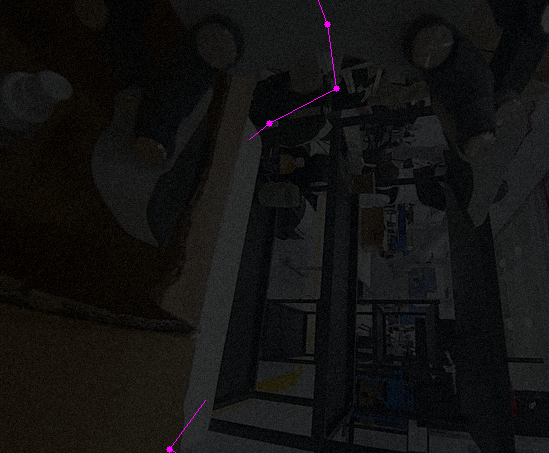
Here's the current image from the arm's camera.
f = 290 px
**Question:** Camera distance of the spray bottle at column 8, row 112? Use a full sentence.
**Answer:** Along the camera's viewing axis, the spray bottle at column 8, row 112 is 0.150 m out.

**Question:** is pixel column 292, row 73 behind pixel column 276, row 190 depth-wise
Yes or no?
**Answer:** No

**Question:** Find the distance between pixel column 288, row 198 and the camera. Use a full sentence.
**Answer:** The estimated depth of pixel column 288, row 198 from the camera is 1.013 m.

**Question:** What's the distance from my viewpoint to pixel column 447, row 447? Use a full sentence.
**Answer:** The scene depth at pixel column 447, row 447 is 2.302 m.

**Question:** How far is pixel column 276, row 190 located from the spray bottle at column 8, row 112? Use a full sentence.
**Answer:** The spray bottle at column 8, row 112 lies at a distance from pixel column 276, row 190 of about 0.880 m.

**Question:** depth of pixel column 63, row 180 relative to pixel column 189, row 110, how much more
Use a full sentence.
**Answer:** From the viewpoint, pixel column 63, row 180 is farther than pixel column 189, row 110 by approximately 0.198 m.

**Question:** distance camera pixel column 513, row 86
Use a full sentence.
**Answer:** As far as I can tell, pixel column 513, row 86 is 0.071 m from the camera.

